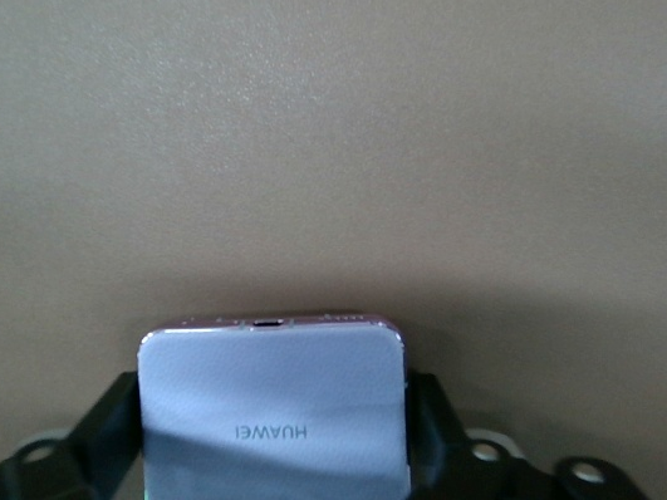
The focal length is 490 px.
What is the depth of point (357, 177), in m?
0.15
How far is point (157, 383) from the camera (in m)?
0.13
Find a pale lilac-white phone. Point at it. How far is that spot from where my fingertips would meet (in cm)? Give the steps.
Where the fingertips would meet: at (278, 388), depth ≈ 16.4 cm
Pale lilac-white phone: at (264, 408), depth ≈ 12.8 cm
Ahead = object depth - fingertip depth = 12.8 - 16.4 = -3.6 cm
Right of the fingertips ≈ -0.1 cm
Down from the fingertips ≈ -0.8 cm
Straight-line distance = √(ahead² + right² + down²) = √((-3.6)² + (-0.1)² + (-0.8)²) = 3.7 cm
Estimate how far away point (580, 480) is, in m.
0.09
